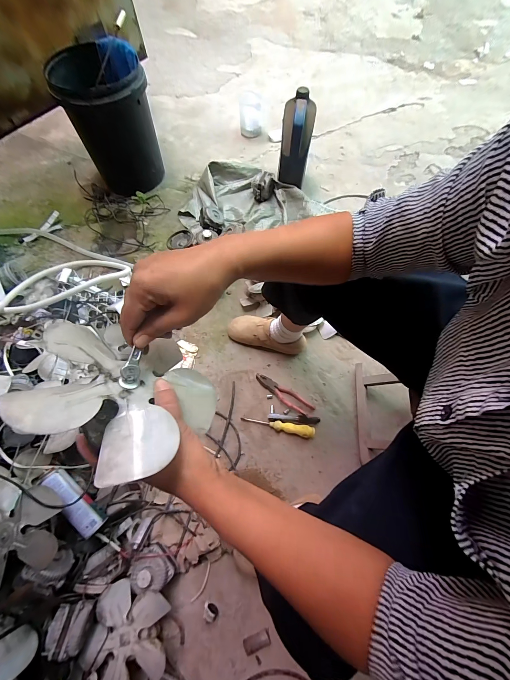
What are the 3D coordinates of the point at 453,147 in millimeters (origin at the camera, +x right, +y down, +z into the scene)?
(829, -801, 1176)

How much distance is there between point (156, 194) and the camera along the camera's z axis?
1.09m

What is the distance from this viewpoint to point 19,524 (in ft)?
1.58

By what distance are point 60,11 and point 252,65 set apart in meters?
0.89

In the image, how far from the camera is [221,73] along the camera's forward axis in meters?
1.45

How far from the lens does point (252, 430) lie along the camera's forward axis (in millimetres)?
746

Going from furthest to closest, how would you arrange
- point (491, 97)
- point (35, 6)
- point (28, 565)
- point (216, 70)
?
point (216, 70) > point (491, 97) > point (35, 6) > point (28, 565)

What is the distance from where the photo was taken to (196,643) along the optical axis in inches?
21.97

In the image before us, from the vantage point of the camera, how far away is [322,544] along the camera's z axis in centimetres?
23.1

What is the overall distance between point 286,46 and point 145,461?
2.09 m

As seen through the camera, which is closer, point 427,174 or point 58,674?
point 58,674

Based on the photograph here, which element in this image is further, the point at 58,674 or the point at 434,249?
the point at 58,674

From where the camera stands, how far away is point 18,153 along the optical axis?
45.72 inches

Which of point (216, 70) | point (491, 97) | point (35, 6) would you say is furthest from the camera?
point (216, 70)

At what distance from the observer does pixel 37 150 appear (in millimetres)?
1183

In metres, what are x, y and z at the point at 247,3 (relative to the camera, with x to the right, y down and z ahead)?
(-0.049, -1.997, 1.691)

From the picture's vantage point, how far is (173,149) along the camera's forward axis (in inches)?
48.80

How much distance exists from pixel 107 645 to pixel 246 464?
1.379ft

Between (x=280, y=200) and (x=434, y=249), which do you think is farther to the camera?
(x=280, y=200)

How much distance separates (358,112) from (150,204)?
1095 mm

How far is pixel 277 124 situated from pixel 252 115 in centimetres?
13.8

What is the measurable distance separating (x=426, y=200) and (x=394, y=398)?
670 millimetres

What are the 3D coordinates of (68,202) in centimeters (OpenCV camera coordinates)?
(-73.6, -53.7, 108.4)
